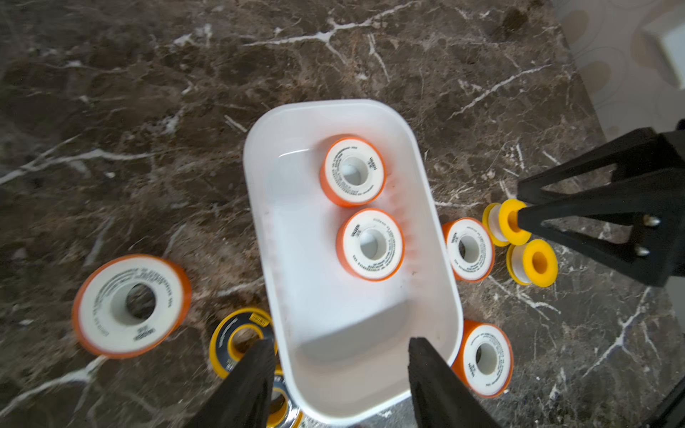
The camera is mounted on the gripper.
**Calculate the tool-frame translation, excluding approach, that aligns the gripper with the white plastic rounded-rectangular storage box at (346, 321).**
Right 0.7 cm / down 12.1 cm

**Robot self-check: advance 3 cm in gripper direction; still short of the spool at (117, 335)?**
Yes

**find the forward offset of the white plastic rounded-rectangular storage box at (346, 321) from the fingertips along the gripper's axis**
Roughly 11.5 cm

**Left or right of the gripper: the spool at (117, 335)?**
Left

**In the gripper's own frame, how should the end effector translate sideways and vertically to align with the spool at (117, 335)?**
Left 16.9 cm / down 7.1 cm

